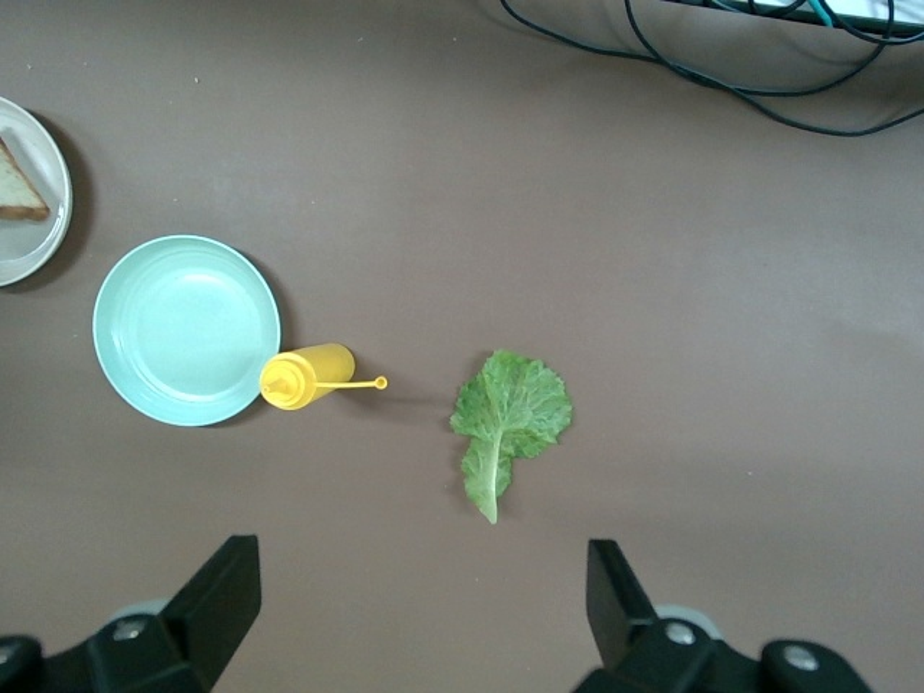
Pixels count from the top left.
- Were the yellow squeeze bottle at pixel (299, 376) exchanged with an item placed at the very middle of the picture, in which direction, right or left, would the yellow squeeze bottle at pixel (299, 376) be carried?
a) right
b) left
- a) right
- Imagine a barrier running down the left edge of the frame. Which would be nearer to it sideways, the green lettuce leaf at pixel (514, 404) or the yellow squeeze bottle at pixel (299, 376)?
a) the green lettuce leaf
b) the yellow squeeze bottle
- b) the yellow squeeze bottle
